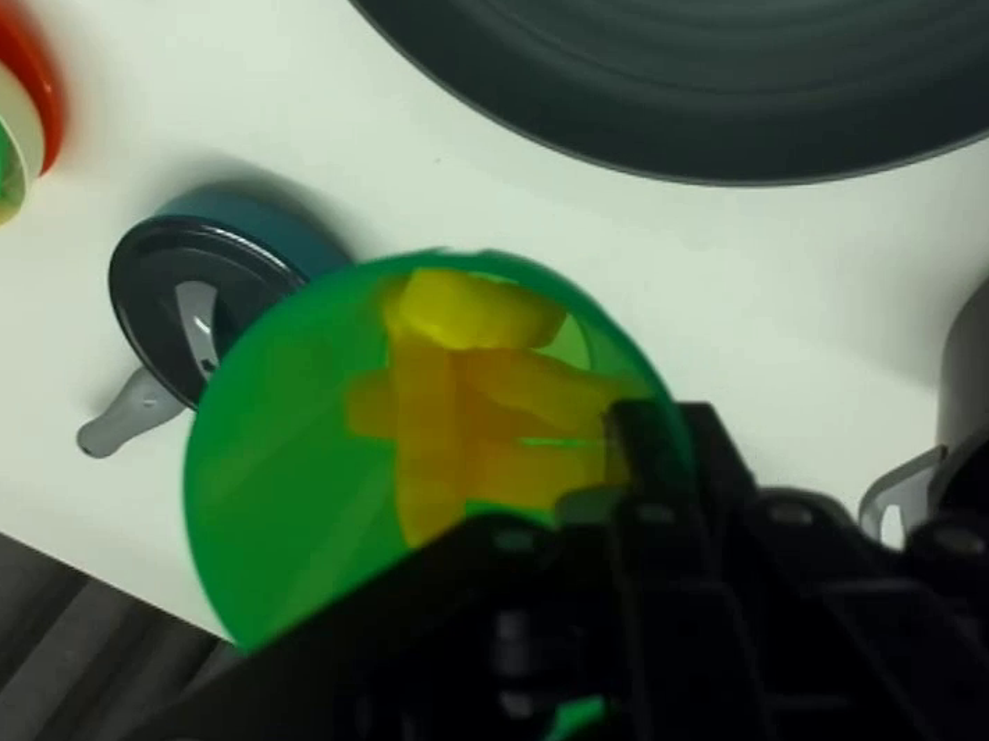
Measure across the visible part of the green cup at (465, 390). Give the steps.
Physical size ≈ 7.8 cm
Endpoints: (182, 505), (621, 328)
Size in pixels = √((621 − 182)² + (505 − 328)²) = 473 px
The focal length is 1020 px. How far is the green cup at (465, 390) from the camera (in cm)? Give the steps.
Depth = focal length × physical size / size in pixels = 1020 × 7.8 / 473 = 16.8 cm
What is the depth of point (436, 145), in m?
0.341
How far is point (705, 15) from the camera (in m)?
0.278
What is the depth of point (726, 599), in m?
0.102
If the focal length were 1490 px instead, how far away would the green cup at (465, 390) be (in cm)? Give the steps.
Depth = focal length × physical size / size in pixels = 1490 × 7.8 / 473 = 24.6 cm
